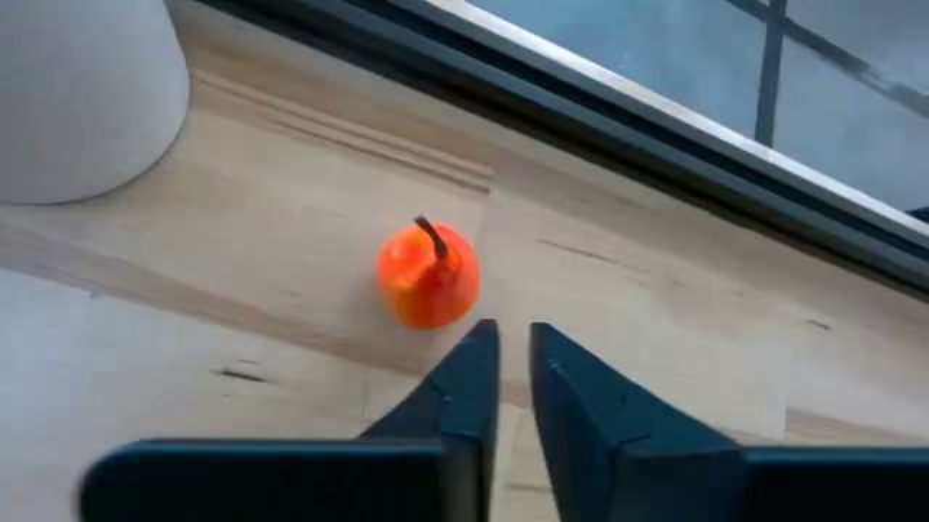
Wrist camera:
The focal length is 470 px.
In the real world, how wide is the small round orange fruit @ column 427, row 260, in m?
0.029 meters.

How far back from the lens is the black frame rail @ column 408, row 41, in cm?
15.6 centimeters.

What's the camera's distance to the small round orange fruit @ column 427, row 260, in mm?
127 millimeters.

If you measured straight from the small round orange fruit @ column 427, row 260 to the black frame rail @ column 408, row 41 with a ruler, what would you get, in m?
0.079 meters.

